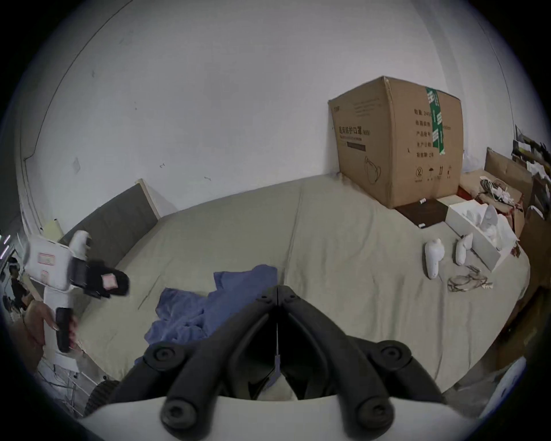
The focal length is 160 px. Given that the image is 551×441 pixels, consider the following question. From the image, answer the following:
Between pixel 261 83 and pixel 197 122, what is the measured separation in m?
0.488

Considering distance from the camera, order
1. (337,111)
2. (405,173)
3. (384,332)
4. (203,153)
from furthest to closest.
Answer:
(203,153) → (337,111) → (405,173) → (384,332)

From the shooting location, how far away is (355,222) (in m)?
0.521

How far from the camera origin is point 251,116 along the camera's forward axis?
0.886 m

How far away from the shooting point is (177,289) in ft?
1.384

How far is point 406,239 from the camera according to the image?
0.389 m

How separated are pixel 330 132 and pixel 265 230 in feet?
2.671

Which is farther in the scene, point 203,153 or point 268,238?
point 203,153

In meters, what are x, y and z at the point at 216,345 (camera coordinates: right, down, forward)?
(-0.024, 0.050, 0.050)

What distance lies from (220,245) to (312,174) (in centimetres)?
80.4

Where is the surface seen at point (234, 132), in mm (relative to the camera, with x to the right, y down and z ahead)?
(-264, -565, 931)

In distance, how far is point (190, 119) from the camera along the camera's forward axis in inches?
33.66

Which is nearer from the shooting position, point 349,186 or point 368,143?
point 368,143

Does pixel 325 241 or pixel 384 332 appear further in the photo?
pixel 325 241

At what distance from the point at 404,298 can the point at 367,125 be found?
640mm

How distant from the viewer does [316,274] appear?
0.383 metres

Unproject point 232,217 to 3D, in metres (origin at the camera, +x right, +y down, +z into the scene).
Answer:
(-0.214, -0.018, 0.791)

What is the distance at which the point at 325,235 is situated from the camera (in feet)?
1.649

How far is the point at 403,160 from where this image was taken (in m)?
0.446

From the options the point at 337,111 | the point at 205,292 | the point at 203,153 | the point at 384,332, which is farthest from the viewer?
the point at 203,153

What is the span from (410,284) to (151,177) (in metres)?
1.586

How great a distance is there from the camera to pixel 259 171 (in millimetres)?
1064

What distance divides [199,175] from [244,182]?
33.6 centimetres
